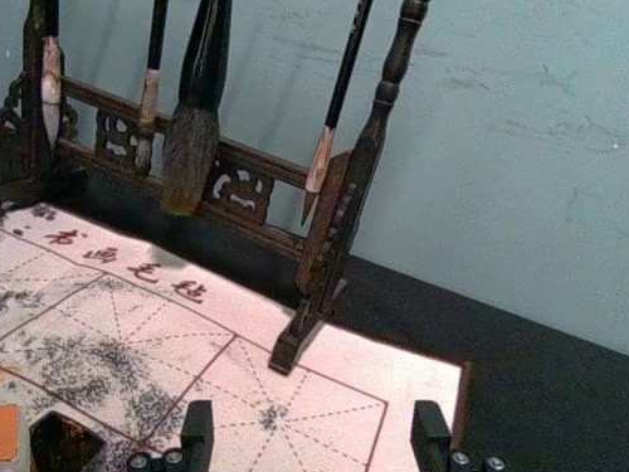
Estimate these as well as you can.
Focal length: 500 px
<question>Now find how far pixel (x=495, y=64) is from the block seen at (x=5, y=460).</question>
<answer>377 millimetres</answer>
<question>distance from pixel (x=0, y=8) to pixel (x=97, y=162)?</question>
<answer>254 millimetres</answer>
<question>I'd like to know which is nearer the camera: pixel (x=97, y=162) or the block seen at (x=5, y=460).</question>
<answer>the block seen at (x=5, y=460)</answer>
